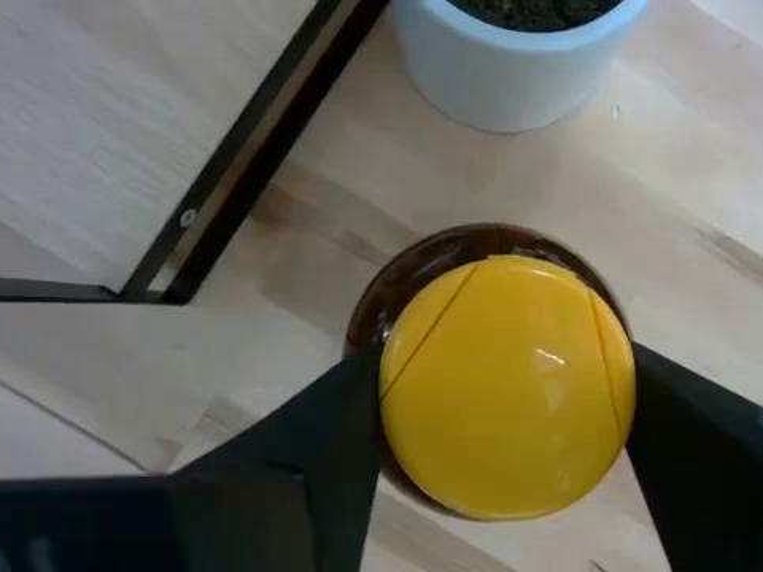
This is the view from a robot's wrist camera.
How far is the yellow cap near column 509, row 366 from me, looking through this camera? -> ~3.5 inches
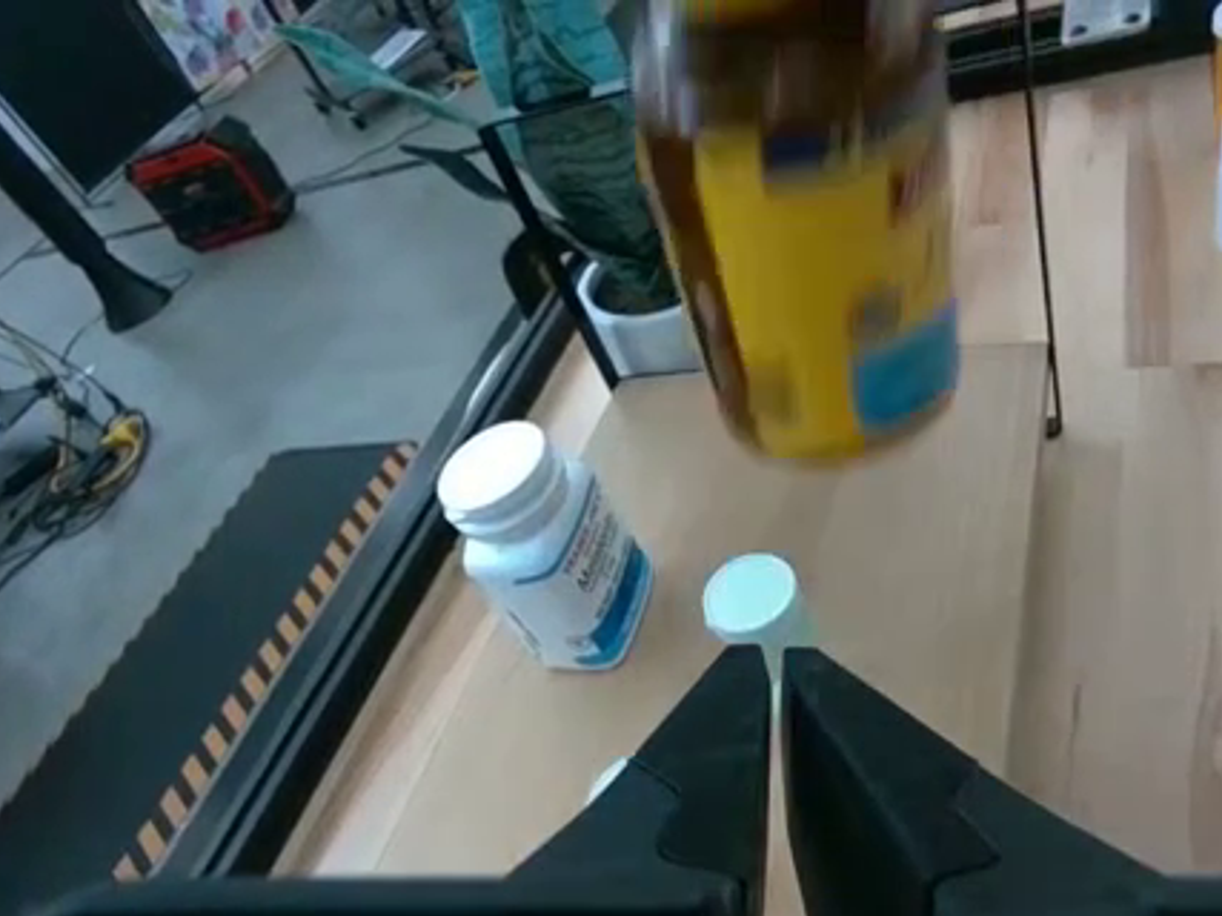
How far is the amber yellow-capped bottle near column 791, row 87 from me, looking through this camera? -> ~7.3 inches
